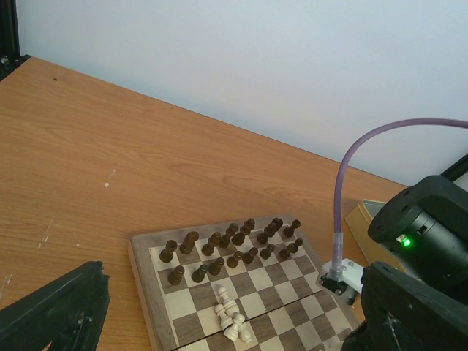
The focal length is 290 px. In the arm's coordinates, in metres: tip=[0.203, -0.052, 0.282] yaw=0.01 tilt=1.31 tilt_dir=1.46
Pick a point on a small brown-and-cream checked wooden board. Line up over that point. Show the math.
Small brown-and-cream checked wooden board: pixel (289, 314)
Spot straight below the gripper: below the picture
Offset right in the picture ≈ 0.192 m
Offset up in the picture ≈ 0.116 m
Picture right, in the arm's axes = (cos(yaw), sin(yaw)) = (cos(0.01), sin(0.01)) = (1.000, 0.010)
Picture up, in the arm's axes = (-sin(yaw), cos(yaw)) = (-0.010, 1.000)
Move = offset right × picture right + offset up × picture up = 0.192 × (1.000, 0.010) + 0.116 × (-0.010, 1.000) = (0.191, 0.118) m
New position = tip + move = (0.203, -0.052) + (0.191, 0.118) = (0.394, 0.066) m
Length of the move = √(0.191² + 0.118²) = 0.225 m
Lined up before the move (within 0.02 m)? 0.225 ≥ 0.02, so no
